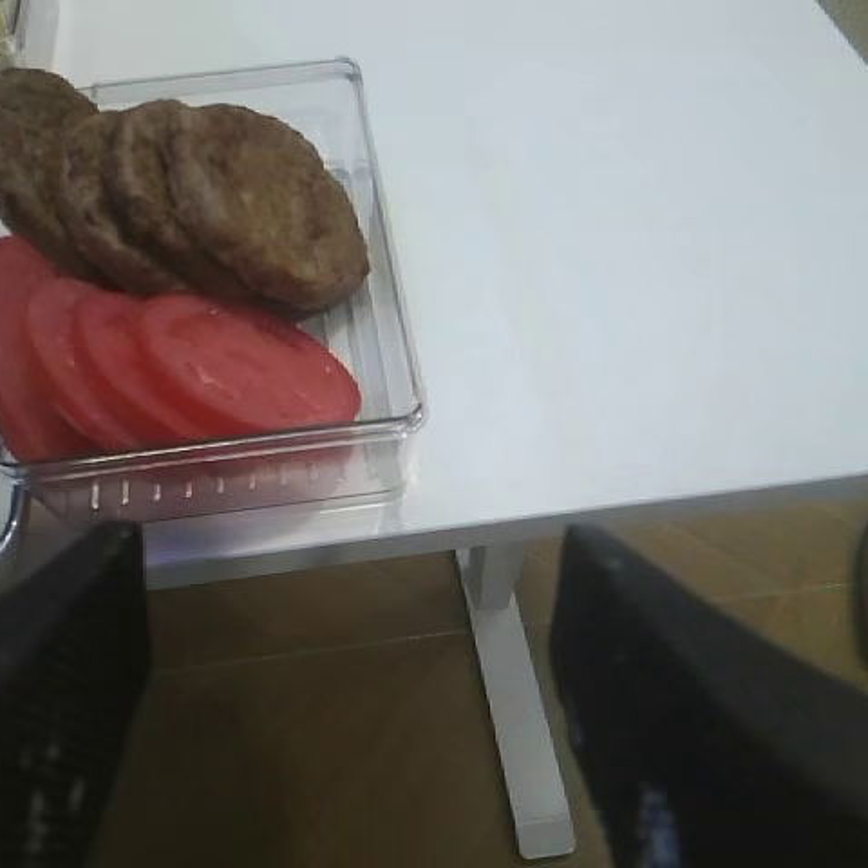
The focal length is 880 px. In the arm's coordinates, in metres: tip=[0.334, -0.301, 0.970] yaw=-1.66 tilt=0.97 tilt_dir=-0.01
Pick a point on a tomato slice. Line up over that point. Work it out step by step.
Tomato slice: at (243, 369)
Spot straight below the gripper: (406, 801)
Offset right in the image ≈ -0.050 m
Offset up in the image ≈ 0.128 m
Image right, in the arm's axes = (cos(yaw), sin(yaw)) = (cos(-1.66), sin(-1.66)) = (-0.089, -0.996)
Image up, in the arm's axes = (-sin(yaw), cos(yaw)) = (0.996, -0.089)
Move = offset right · image right + offset up · image up = -0.050 · (-0.089, -0.996) + 0.128 · (0.996, -0.089) = (0.132, 0.038) m
New position = tip + move = (0.334, -0.301) + (0.132, 0.038) = (0.466, -0.263) m
Distance to move = √(0.132² + 0.038²) = 0.137 m
Lined up to begin with (within 0.02 m)? 0.137 ≥ 0.02, so no
